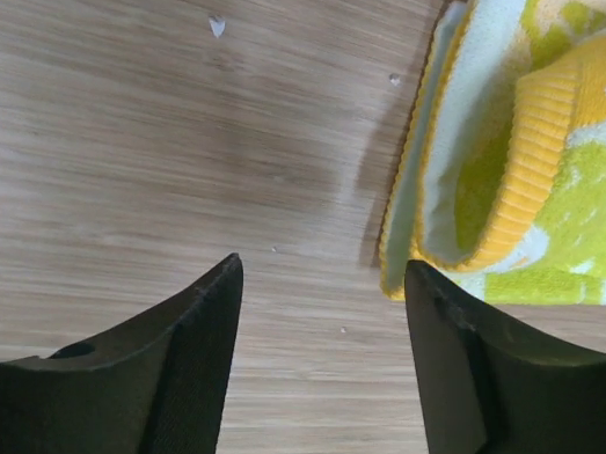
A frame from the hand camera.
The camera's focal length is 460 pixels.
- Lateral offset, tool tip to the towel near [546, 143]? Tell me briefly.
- That's 69 millimetres right.
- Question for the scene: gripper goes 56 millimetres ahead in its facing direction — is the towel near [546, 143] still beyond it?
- no
